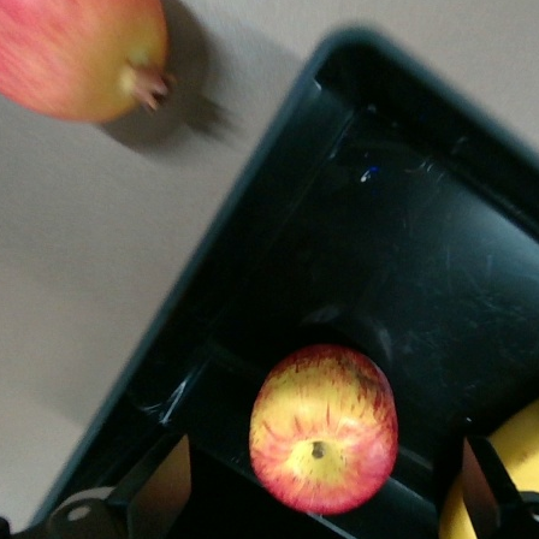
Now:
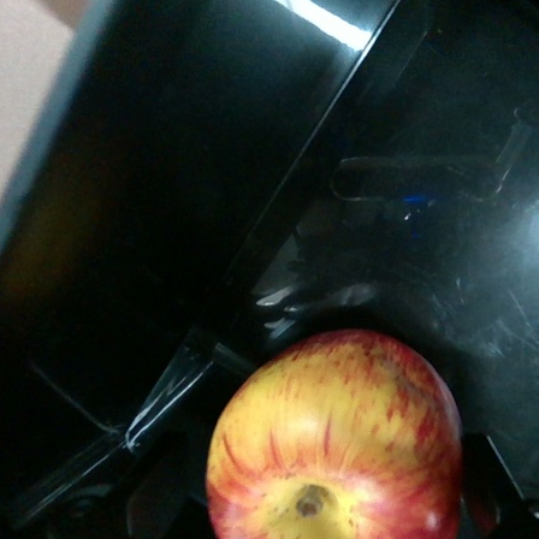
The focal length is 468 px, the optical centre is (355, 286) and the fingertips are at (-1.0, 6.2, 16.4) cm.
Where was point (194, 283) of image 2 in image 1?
[210, 312]
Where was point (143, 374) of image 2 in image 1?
[172, 373]
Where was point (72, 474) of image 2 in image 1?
[123, 450]
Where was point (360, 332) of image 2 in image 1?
[330, 347]
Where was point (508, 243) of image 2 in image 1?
[413, 284]
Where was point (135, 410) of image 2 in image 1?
[164, 396]
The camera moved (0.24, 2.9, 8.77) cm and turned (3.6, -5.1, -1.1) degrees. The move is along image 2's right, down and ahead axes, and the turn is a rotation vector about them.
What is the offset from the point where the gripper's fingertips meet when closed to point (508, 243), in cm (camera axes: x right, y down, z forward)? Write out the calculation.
Match in image 1: (413, 284)
Lens distortion: small
Corrected for the turn = (413, 284) rotated by (-3.6, 5.1, 1.1) degrees = (456, 315)
Disparity in y = 315 - 243 = 72 px
Pixels from centre = 315 - 286 = 29 px
Depth = (focal length · move down - pixels from centre · move ahead) / disparity = (468 · 2.9 - 29 · 8.77) / 72 = (1357.2 - 254.33) / 72 = 1102.87 / 72 = 15.3 cm
Right of the camera = (x - centre x) · depth / focal length = (508 - 355) · 15.3 / 468 = 5.0 cm
Down from the camera = (y - centre y) · depth / focal length = (243 - 286) · 15.3 / 468 = -1.4 cm
Offset = (right, down, depth) - fingertips = (5.0, -1.4, 15.3) - (-1.0, 6.2, 16.4) = (6.0, -7.6, -1.1) cm
Between the fingers? no
